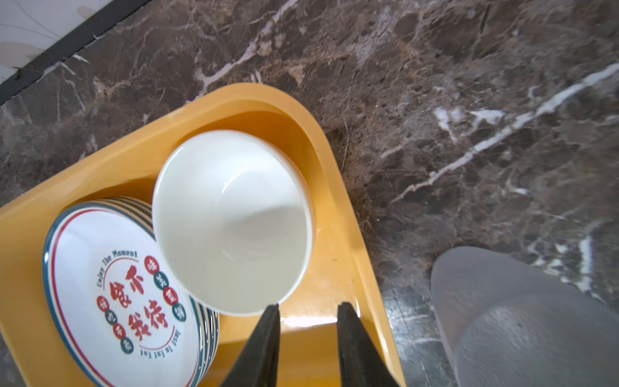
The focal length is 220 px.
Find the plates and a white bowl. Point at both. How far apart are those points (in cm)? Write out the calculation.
Plates: pixel (110, 284), depth ≈ 22.7 cm
White bowl: pixel (230, 221), depth ≈ 18.0 cm
Offset in the image plane ≈ 15.9 cm
Depth offset = 22.7 − 18.0 = 4.7 cm
Straight-line distance = √(offset in the image plane² + depth offset²) = √(15.9² + 4.7²) = 16.6 cm
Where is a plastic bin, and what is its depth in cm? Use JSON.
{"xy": [329, 264], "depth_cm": 19.5}
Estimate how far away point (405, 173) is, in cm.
17.2
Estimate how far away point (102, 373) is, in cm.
23.2
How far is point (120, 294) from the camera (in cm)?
22.5
